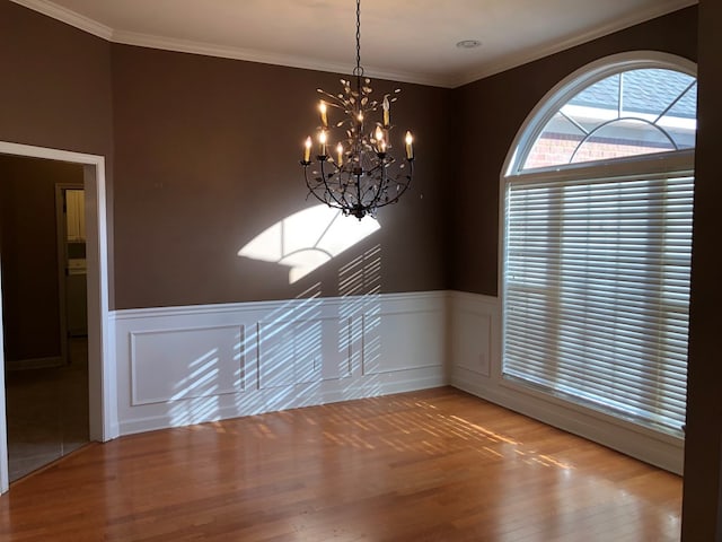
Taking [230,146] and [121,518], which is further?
[230,146]

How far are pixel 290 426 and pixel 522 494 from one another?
1.87 meters

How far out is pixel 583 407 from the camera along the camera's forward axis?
4160 millimetres

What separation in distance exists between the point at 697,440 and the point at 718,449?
82mm

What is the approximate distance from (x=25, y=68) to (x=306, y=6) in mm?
1748

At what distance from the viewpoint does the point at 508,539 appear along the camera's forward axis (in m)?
2.81

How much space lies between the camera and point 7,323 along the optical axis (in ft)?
19.5

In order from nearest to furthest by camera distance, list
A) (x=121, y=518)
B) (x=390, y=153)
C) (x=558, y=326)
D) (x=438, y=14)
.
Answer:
(x=121, y=518) → (x=438, y=14) → (x=558, y=326) → (x=390, y=153)

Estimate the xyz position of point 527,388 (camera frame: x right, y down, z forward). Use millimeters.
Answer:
(1392, 986, 4664)

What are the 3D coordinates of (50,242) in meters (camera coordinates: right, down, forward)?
(-3.47, -0.32, 6.22)

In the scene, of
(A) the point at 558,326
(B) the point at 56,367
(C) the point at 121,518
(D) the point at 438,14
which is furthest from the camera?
(B) the point at 56,367

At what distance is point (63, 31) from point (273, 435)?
3130 millimetres

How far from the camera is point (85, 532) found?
2863 mm

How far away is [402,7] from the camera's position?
3.53 metres

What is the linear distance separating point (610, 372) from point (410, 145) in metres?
2.32

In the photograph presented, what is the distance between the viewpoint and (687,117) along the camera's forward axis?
11.3ft

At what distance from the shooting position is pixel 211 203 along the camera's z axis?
443 centimetres

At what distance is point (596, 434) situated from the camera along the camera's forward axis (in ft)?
13.4

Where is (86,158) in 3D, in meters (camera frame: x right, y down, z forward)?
(-1.89, -0.77, 3.83)

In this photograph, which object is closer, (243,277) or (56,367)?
(243,277)

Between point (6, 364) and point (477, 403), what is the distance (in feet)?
16.0

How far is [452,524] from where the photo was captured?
9.65 feet

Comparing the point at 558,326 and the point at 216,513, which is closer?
the point at 216,513
